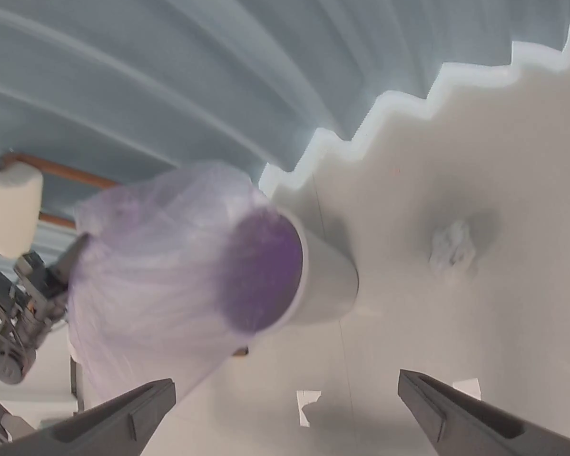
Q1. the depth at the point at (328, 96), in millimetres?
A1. About 536 mm.

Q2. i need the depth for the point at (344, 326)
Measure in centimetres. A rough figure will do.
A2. The depth is 49 cm.

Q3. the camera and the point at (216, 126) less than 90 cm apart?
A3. Yes.

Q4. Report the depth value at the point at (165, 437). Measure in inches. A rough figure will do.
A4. The camera is 28 in from the point at (165, 437).

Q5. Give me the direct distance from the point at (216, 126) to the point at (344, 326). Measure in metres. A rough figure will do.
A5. That's roughly 0.55 m.

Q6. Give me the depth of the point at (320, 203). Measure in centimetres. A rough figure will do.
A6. The camera is 63 cm from the point at (320, 203).

